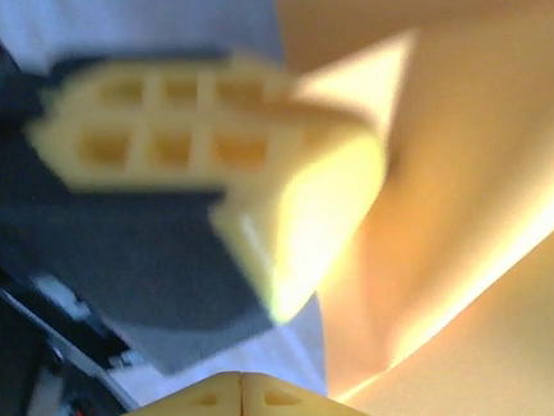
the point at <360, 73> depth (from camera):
9 cm.
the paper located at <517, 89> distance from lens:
8 cm.
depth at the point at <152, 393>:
27 cm.
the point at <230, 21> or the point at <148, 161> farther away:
The point at <230, 21>.
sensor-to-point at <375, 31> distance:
10 cm.
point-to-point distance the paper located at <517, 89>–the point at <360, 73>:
3 cm.
